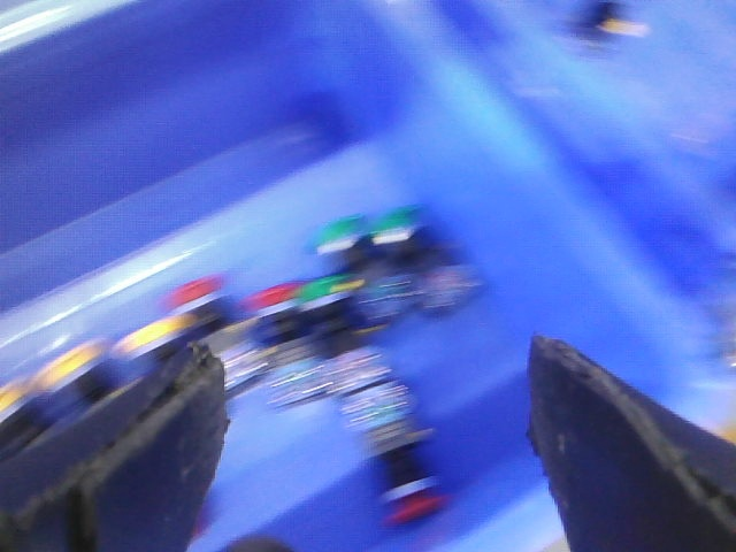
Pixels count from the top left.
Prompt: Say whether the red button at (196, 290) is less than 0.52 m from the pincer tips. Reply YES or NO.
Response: YES

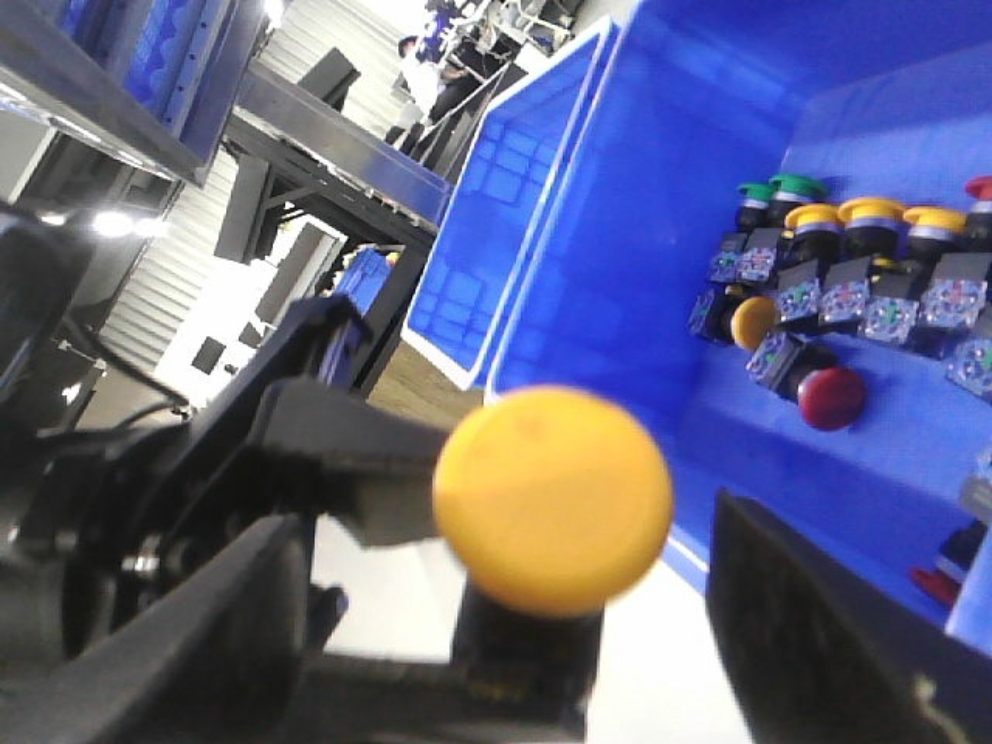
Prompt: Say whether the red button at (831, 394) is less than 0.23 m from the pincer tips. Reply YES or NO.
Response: NO

